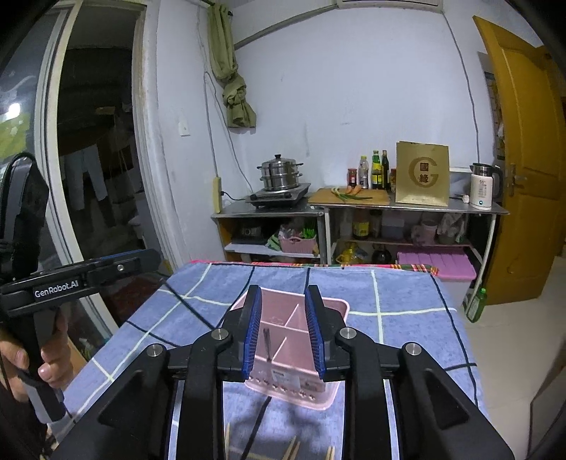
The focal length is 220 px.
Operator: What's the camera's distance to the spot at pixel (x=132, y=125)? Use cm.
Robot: about 206.2 centimeters
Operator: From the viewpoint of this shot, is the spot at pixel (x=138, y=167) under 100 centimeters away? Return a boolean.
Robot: false
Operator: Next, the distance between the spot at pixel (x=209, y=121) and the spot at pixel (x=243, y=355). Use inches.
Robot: about 60.3 inches
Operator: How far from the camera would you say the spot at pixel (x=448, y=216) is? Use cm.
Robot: about 109.6 centimeters
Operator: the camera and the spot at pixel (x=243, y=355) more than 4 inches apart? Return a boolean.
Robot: false
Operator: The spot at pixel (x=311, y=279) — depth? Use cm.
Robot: about 53.0 centimeters
